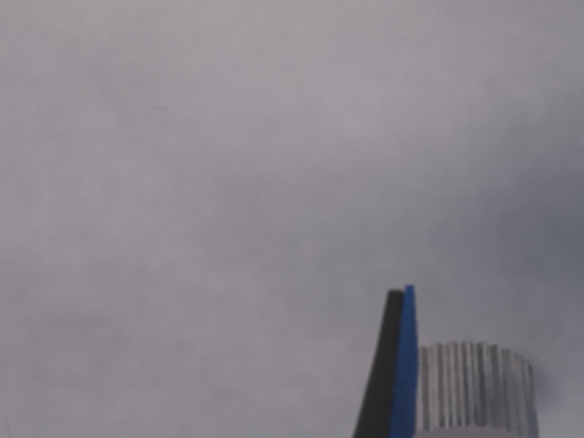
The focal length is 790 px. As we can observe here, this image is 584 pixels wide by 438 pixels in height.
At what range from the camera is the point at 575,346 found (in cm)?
19.5

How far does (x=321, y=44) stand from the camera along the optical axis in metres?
0.125

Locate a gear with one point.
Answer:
[473, 413]

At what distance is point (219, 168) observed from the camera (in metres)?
0.152

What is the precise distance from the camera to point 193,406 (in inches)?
9.26

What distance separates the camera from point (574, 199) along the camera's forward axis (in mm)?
149

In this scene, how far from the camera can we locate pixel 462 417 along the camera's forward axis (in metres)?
0.185

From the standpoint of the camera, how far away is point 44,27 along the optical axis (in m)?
0.130
